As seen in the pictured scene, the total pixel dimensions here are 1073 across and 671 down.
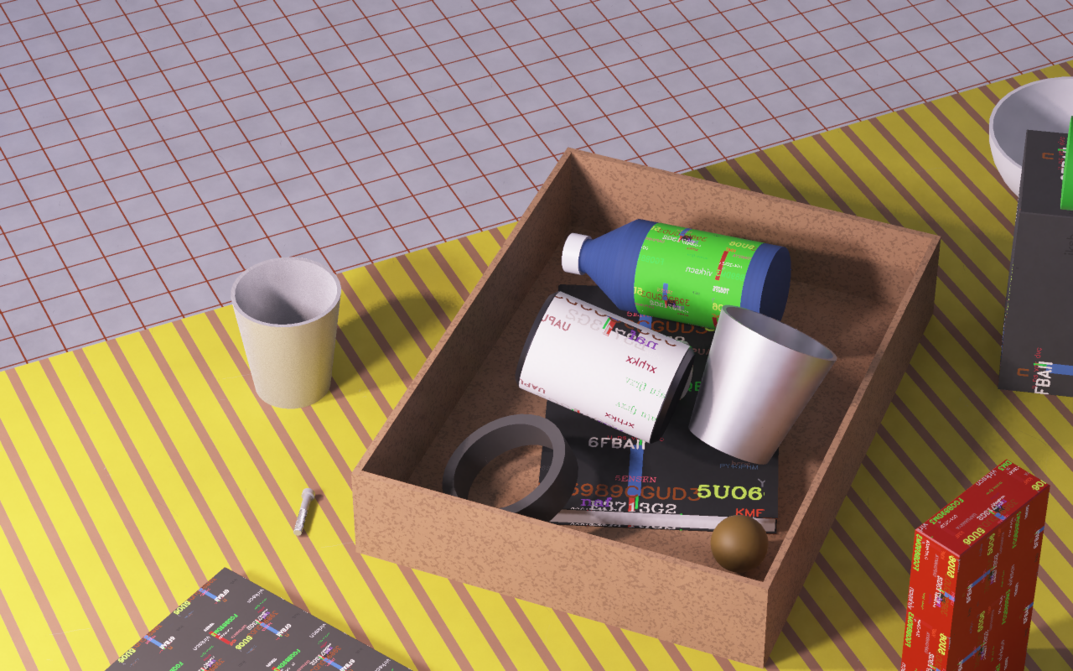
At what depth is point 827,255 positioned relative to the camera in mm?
2317

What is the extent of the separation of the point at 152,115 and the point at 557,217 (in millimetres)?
1536

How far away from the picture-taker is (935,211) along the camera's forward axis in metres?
2.415

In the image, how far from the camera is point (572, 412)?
7.238 ft

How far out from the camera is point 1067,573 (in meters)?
2.104

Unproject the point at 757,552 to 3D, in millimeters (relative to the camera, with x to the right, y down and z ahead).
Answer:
(151, 148, 2080)

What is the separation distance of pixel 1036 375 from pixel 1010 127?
0.926 ft

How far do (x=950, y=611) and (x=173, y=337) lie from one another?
2.257 ft

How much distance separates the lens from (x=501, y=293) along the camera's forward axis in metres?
2.274

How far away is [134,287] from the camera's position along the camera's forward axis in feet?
11.627

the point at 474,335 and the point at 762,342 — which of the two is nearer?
the point at 762,342

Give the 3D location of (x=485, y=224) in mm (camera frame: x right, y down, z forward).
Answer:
(-61, -133, 3631)

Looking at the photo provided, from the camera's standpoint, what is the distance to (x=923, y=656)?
1945 millimetres

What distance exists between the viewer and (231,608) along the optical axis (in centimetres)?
205.8

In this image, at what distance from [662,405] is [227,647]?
0.342 m

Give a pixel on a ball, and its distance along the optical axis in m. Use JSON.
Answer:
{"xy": [739, 543], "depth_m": 2.076}

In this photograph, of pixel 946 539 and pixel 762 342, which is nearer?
pixel 946 539
